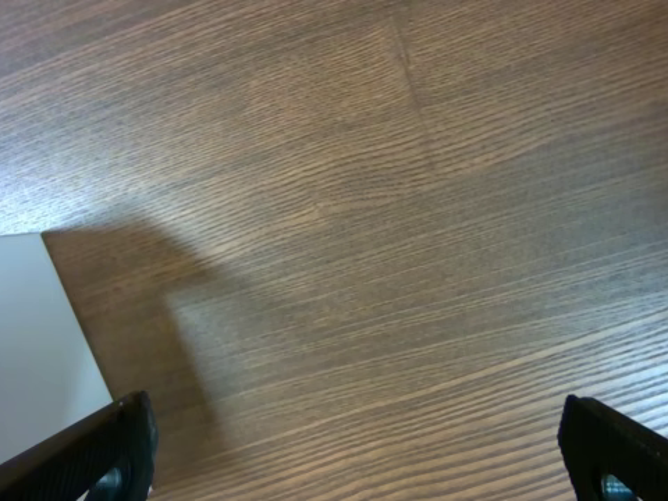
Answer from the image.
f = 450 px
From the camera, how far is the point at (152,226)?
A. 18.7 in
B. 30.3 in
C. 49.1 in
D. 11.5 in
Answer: D. 11.5 in
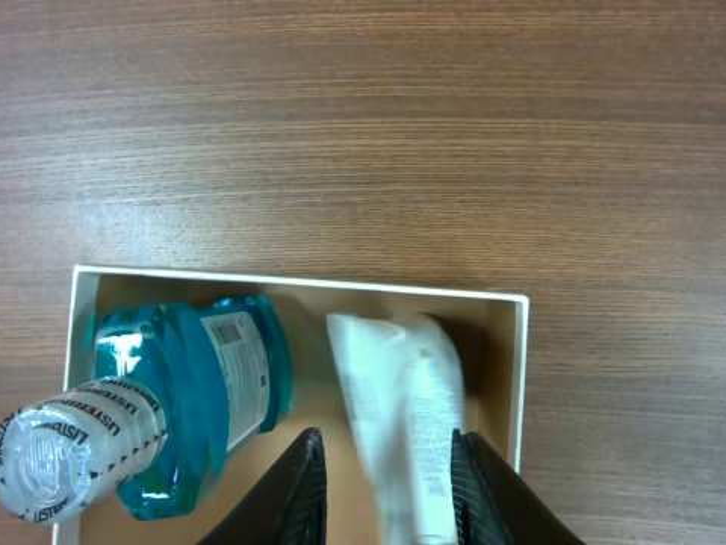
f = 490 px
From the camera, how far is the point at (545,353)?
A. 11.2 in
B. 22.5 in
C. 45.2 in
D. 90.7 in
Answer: A. 11.2 in
